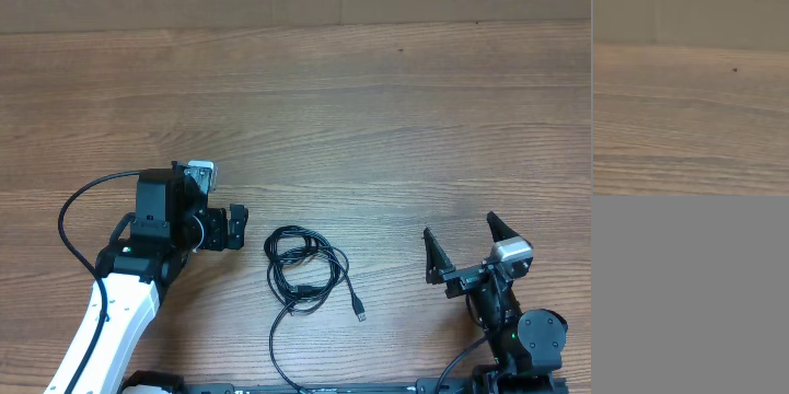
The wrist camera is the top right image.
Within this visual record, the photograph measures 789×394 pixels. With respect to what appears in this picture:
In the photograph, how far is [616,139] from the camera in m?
0.44

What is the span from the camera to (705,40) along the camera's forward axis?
2.097 ft

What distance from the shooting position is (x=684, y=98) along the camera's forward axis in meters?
0.52

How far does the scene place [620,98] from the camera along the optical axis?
516mm

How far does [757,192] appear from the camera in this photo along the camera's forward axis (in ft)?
1.25

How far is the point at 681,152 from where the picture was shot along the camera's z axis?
42.5 centimetres

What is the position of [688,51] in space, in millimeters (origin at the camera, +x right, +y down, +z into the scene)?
(-6, -69, 632)

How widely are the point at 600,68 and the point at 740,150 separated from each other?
9.73 inches

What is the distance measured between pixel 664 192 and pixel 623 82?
0.21m

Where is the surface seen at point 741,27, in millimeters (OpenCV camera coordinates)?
(70, -102, 621)

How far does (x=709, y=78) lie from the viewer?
561mm

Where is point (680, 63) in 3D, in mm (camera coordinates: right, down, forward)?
(-16, -49, 597)

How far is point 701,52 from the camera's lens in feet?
2.06

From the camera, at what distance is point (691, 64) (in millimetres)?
592
